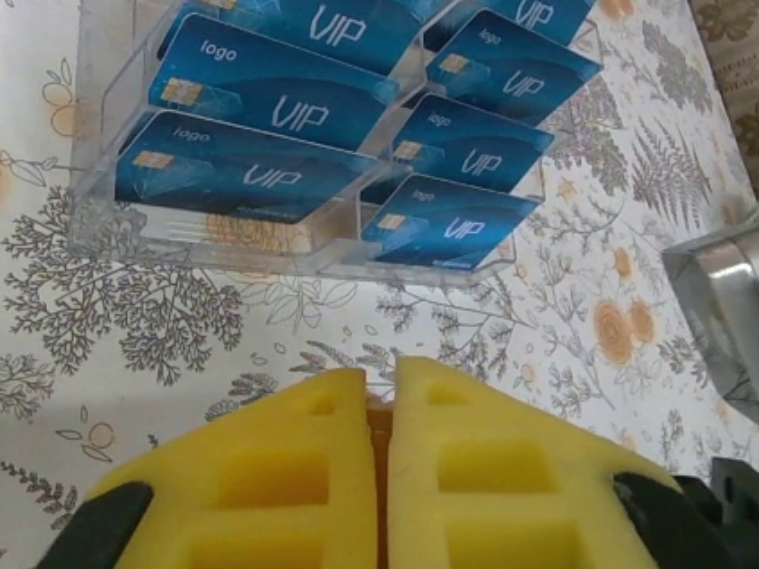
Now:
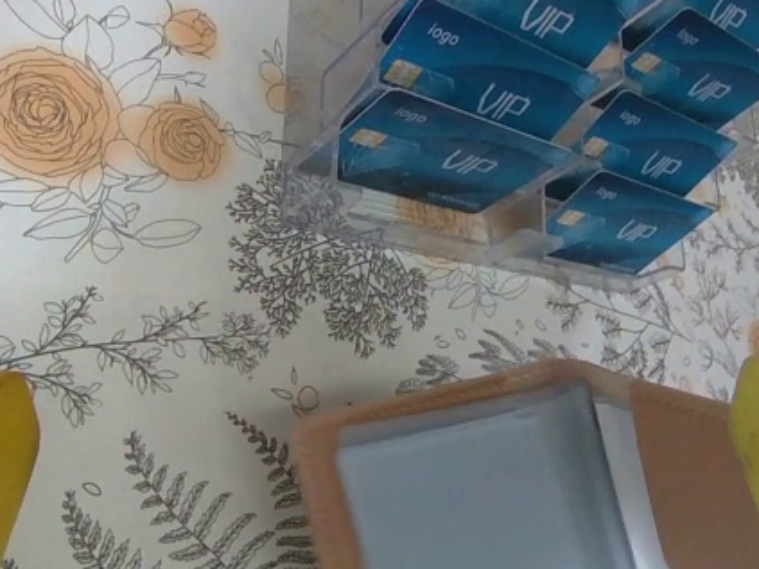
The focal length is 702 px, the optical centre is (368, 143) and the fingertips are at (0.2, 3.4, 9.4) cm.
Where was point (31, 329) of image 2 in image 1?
out of view
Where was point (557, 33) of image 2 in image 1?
[350, 40]
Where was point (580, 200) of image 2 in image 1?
[397, 204]
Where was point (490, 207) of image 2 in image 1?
[310, 216]
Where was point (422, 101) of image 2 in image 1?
[199, 120]
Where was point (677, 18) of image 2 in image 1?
[475, 20]
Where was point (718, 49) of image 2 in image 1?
[524, 47]
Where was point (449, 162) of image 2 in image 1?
[249, 177]
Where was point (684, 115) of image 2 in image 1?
[496, 113]
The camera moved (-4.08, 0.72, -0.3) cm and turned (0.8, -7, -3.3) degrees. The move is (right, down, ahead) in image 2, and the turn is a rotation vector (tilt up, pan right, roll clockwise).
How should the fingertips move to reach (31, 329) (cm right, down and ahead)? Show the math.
Match in image 1: out of view, so can't triangulate
Estimated depth ≈ 17.9 cm
Right of the camera = (x - centre x) × depth / focal length = (31 - 368) × 17.9 / 702 = -8.6 cm
Down from the camera = (y - centre y) × depth / focal length = (329 - 143) × 17.9 / 702 = 4.7 cm
Offset = (right, down, depth) - fingertips = (-8.6, 4.7, 17.9) - (0.2, 3.4, 9.4) = (-8.8, 1.3, 8.5) cm
Between the fingers? no
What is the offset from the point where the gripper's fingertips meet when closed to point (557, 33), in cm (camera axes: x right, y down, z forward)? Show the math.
Match in image 1: (350, 40)
Lens distortion: small
With the camera's turn undone = (350, 40) rotated by (-0.8, 7, 3.3) degrees = (442, 51)
Shift in x = 442 - 557 = -115 px
Pixels from centre = 442 - 368 = 74 px
Depth = (focal length × move right - pixels from centre × move ahead) / shift = (702 × (-4.08) - 74 × (-0.3)) / (-115) = (-2864.16 - (-22.2)) / (-115) = -2841.96 / (-115) = 24.7 cm
Right of the camera = (x - centre x) × depth / focal length = (557 - 368) × 24.7 / 702 = 6.7 cm
Down from the camera = (y - centre y) × depth / focal length = (33 - 143) × 24.7 / 702 = -3.9 cm
Offset = (right, down, depth) - fingertips = (6.7, -3.9, 24.7) - (0.2, 3.4, 9.4) = (6.5, -7.3, 15.3) cm
Between the fingers? no
